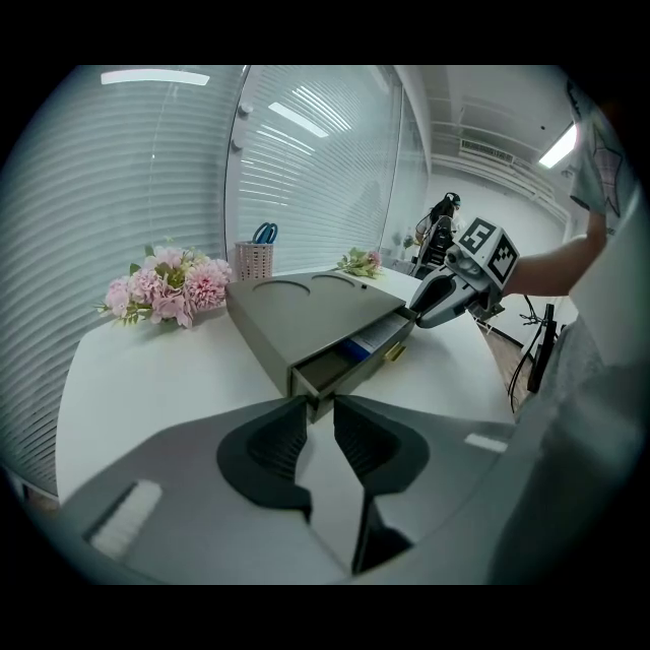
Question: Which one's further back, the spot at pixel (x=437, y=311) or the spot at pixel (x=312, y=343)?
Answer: the spot at pixel (x=437, y=311)

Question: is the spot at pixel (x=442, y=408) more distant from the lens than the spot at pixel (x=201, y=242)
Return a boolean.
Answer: false

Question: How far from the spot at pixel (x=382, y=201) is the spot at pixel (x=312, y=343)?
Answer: around 1.135m

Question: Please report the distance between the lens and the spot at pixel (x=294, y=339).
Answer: around 0.131m

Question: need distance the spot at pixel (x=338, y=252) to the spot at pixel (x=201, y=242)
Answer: around 0.576m

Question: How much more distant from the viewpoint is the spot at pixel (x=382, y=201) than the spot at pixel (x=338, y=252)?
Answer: around 0.113m

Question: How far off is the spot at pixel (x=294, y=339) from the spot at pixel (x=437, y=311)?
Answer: around 0.213m

